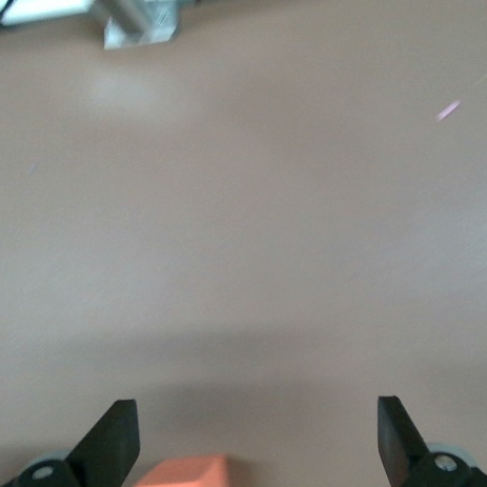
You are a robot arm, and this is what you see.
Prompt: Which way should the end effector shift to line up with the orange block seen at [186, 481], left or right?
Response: left

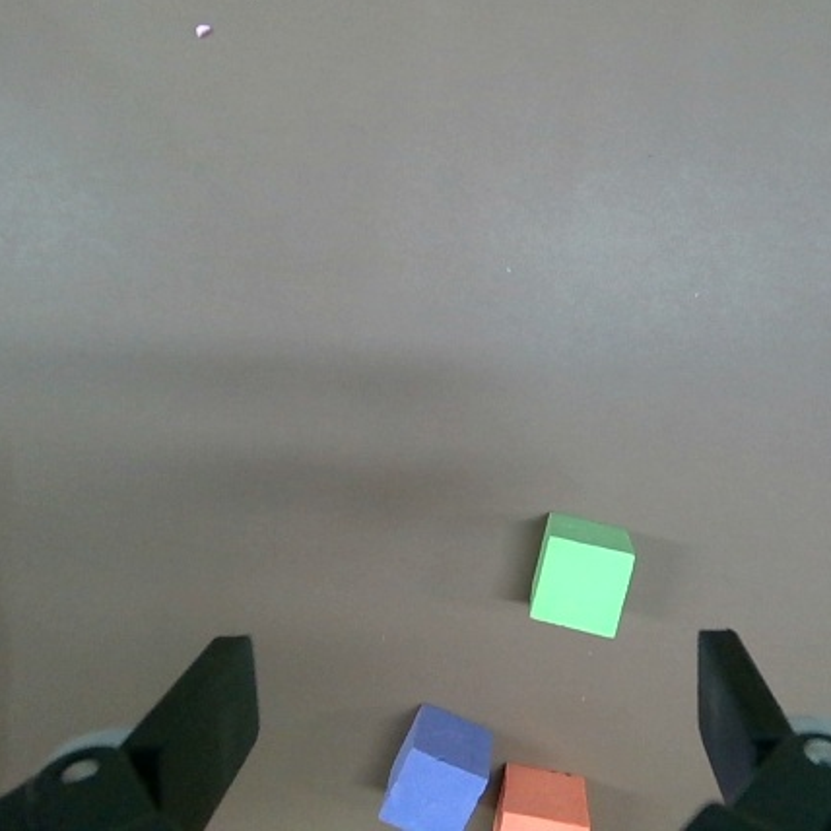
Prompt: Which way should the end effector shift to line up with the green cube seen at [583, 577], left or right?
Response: right

